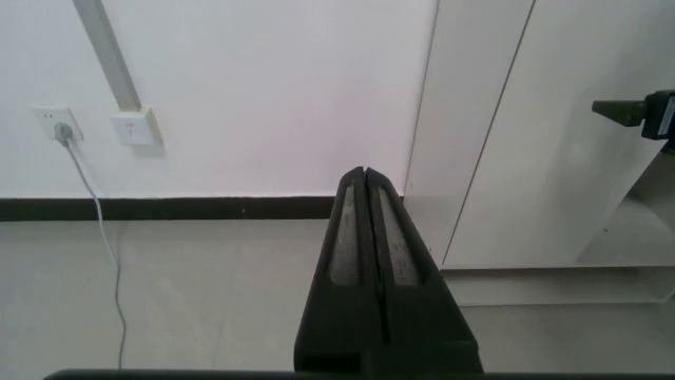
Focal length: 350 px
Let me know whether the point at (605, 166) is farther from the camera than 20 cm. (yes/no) Yes
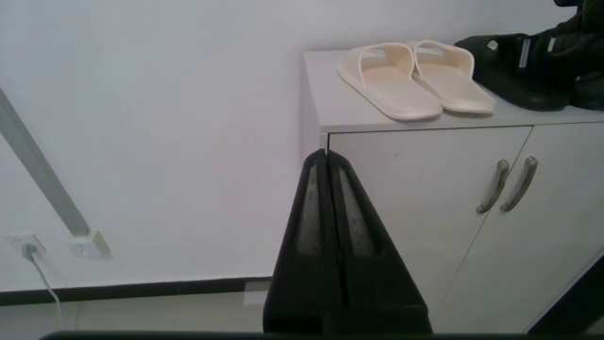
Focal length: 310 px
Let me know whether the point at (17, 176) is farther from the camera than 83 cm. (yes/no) No
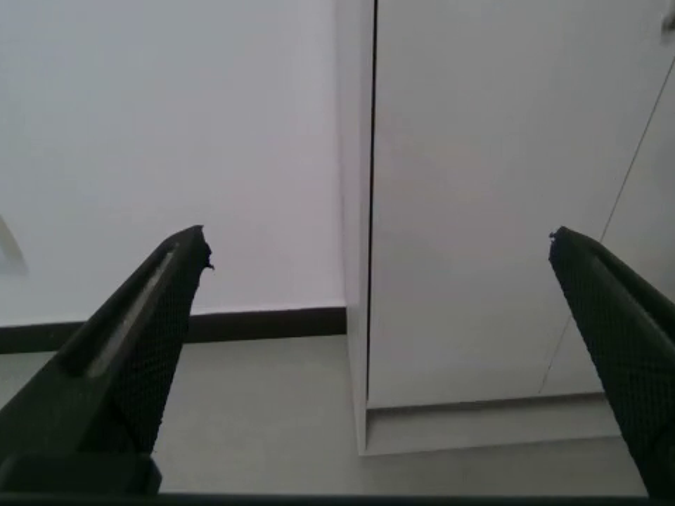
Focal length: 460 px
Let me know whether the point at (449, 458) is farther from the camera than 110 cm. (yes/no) No
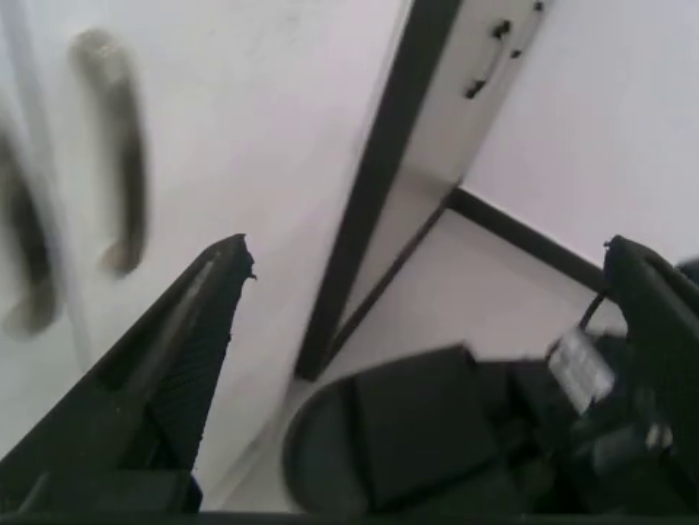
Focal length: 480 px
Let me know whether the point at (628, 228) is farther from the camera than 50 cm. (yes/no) Yes
